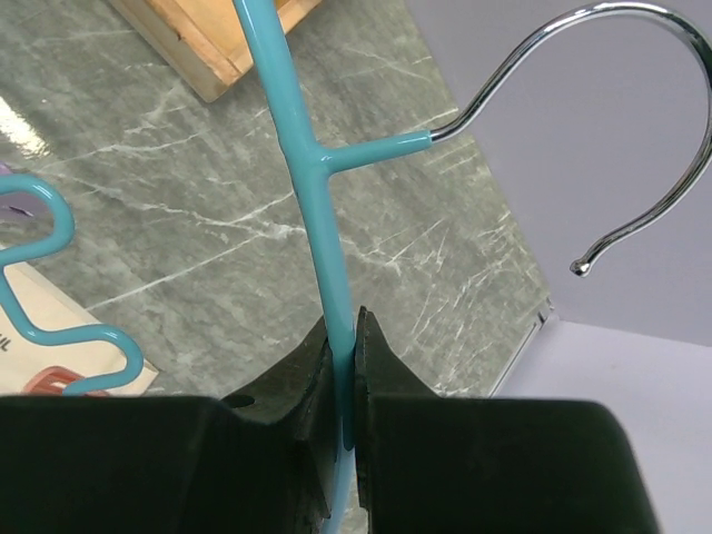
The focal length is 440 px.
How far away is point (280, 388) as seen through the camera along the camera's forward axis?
8.1 cm

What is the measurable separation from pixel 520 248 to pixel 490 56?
27.2 centimetres

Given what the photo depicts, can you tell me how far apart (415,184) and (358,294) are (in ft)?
0.469

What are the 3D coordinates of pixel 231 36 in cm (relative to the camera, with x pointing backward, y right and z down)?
(-36.3, -11.0, -19.1)

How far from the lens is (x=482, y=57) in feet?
1.517

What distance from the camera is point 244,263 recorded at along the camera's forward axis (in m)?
0.391

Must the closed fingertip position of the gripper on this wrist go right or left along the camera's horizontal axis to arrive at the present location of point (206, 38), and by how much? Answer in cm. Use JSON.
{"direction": "left", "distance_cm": 10.7}

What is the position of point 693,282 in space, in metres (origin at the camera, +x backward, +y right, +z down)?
(-0.494, 0.376, 0.020)

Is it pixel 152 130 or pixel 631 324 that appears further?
pixel 631 324

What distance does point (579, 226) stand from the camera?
1.790ft

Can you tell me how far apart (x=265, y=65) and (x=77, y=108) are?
0.993 feet

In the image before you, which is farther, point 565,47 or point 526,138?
point 526,138

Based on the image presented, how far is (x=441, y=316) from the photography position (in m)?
0.540

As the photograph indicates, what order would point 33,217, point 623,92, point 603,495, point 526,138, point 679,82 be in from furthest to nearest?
point 526,138
point 623,92
point 679,82
point 33,217
point 603,495

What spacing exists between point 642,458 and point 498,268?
277 mm

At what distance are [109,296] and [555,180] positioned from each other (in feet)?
1.571

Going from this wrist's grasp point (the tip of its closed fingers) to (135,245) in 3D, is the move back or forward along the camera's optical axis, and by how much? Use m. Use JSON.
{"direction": "forward", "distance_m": 0.190}

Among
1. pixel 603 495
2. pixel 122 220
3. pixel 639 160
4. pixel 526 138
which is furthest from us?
pixel 526 138

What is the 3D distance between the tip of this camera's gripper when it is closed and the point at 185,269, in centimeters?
25.7

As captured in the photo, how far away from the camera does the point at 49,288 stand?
308 mm

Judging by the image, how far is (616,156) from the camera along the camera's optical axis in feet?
1.461

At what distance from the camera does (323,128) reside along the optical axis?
16.78 inches

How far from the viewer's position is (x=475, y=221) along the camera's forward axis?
56.3cm

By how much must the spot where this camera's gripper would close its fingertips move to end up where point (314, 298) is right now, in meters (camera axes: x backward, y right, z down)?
(-0.286, -0.044, 0.015)

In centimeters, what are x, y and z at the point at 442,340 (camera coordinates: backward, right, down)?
(-54.5, 9.7, 9.5)

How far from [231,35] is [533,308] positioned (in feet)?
1.742
